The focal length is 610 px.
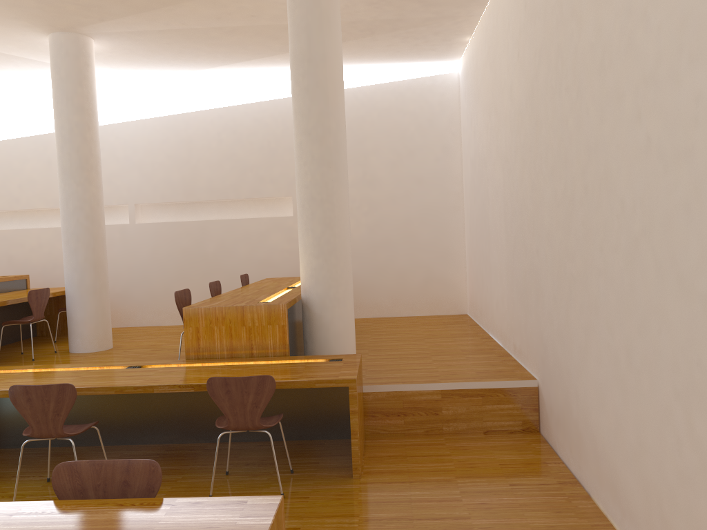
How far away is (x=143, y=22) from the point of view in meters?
5.93

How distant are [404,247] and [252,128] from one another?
99.3 inches

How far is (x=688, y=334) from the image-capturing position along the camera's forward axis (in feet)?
7.02

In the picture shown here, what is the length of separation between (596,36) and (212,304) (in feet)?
10.1

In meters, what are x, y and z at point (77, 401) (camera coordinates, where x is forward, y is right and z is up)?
(4.46, -2.01, -0.99)

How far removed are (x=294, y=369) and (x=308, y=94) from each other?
216 centimetres

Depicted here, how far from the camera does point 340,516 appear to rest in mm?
3161

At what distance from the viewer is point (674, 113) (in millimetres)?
2167

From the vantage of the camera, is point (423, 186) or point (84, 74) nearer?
point (84, 74)

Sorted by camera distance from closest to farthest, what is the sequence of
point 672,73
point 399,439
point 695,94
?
point 695,94
point 672,73
point 399,439

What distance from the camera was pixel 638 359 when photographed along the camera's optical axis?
2.57 metres

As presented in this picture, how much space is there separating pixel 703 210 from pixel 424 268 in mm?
5993

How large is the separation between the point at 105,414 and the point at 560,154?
3.59 meters

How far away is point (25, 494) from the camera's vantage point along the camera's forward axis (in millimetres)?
3637

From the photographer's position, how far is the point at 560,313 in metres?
3.70

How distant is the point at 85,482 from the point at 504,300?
407 cm

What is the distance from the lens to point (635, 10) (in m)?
2.46

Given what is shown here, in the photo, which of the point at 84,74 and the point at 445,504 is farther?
the point at 84,74

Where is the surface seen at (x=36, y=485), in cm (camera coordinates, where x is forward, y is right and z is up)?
(377, -195, -136)

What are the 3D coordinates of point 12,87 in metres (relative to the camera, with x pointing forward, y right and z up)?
(8.08, -4.51, 2.34)

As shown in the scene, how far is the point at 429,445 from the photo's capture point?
13.7 feet

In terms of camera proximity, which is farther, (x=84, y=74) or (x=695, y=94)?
(x=84, y=74)

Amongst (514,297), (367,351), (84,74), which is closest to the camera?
(514,297)
